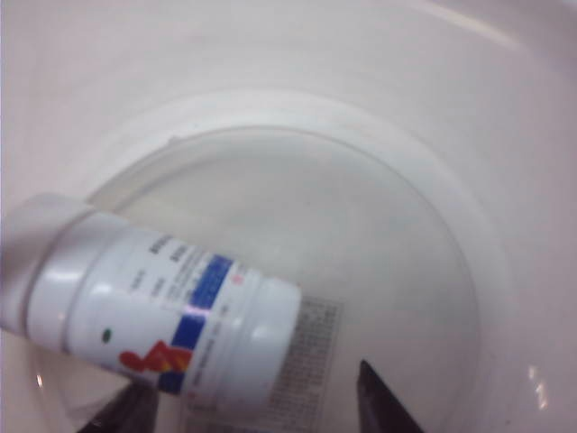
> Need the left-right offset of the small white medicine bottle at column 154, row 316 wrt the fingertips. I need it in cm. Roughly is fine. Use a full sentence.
I need to move sideways to line up with the small white medicine bottle at column 154, row 316, and the move is 2cm to the left.
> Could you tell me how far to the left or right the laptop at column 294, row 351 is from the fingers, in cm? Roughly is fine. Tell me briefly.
I don't see any laptop in this image.
